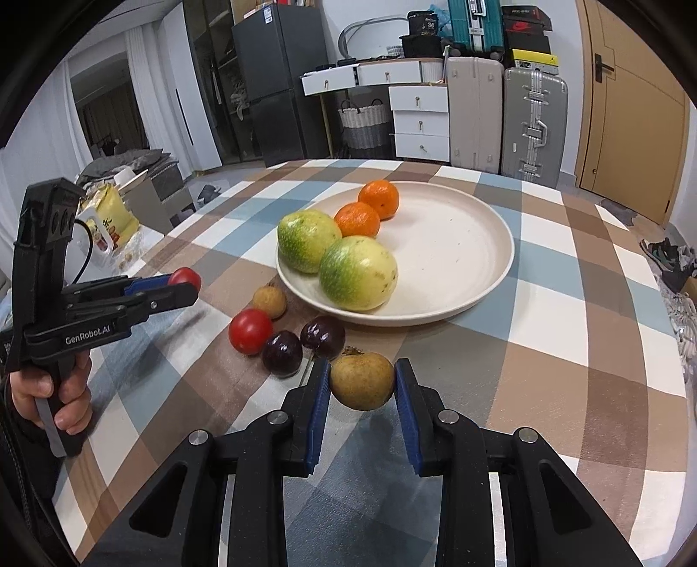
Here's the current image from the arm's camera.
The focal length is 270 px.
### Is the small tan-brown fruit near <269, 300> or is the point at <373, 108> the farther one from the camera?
the point at <373, 108>

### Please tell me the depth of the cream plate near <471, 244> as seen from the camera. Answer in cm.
21.9 cm

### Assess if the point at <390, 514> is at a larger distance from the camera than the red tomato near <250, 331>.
no

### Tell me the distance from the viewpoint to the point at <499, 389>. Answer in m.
0.133 m

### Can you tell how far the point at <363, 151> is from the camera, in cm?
157.3 cm

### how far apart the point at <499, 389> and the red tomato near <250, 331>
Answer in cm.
15.3 cm

